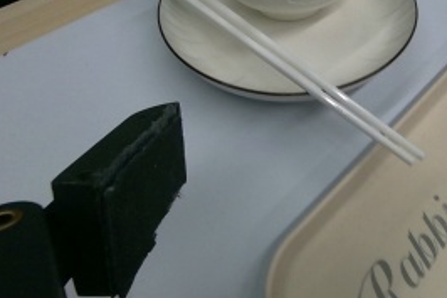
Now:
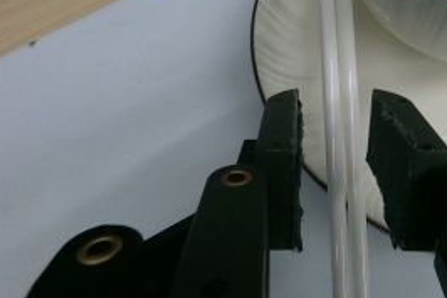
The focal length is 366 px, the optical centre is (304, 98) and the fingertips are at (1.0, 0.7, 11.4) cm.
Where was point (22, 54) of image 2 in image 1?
out of view
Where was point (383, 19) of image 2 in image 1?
[243, 1]
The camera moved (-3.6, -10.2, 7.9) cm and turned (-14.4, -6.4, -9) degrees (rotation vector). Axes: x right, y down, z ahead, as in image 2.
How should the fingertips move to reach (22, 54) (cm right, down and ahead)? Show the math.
Match in image 1: out of view, so can't triangulate
Depth ≈ 18.6 cm
Right of the camera ≈ -14.5 cm
Down from the camera ≈ -2.2 cm
From the fingertips = (right, down, depth) - fingertips = (-14.5, -2.2, 18.6) - (1.0, 0.7, 11.4) = (-15.5, -2.9, 7.2) cm
Between the fingers? no
